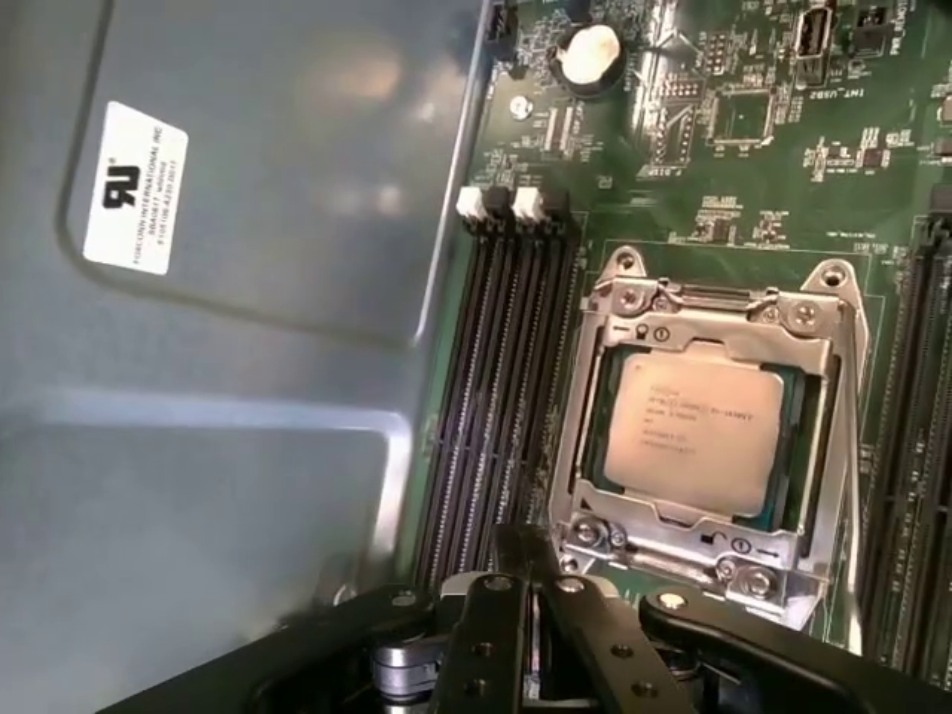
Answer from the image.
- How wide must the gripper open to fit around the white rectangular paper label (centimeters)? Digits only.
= 1.6
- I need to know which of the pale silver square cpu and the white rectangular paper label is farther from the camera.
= pale silver square cpu
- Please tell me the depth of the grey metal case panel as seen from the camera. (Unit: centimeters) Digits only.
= 14.8
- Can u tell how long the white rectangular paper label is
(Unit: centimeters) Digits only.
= 3.0
